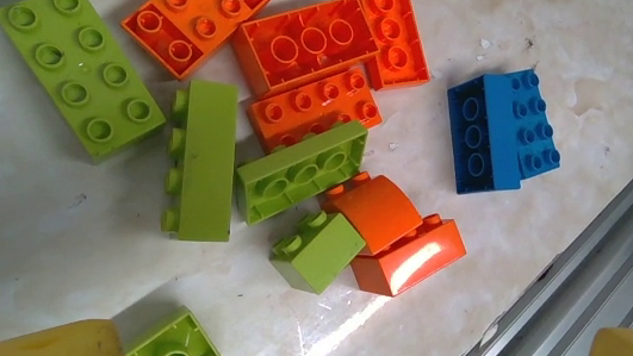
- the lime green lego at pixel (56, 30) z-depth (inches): 7
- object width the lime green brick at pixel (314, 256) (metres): 0.03
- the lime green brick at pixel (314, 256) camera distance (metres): 0.20
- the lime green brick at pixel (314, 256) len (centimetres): 4
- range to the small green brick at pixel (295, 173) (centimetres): 21
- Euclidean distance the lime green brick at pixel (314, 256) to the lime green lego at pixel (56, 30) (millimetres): 133
